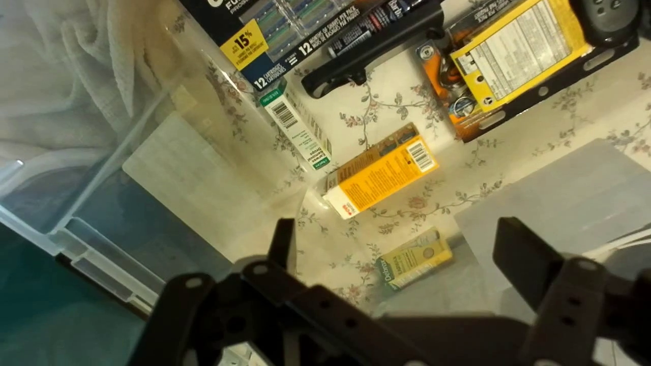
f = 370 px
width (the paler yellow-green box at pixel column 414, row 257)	0.05 m
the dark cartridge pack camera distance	0.39 m
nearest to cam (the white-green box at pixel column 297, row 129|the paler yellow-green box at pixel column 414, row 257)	The white-green box
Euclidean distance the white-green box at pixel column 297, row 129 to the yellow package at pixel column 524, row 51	0.25 m
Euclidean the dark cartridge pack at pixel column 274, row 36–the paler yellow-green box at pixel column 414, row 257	0.35 m
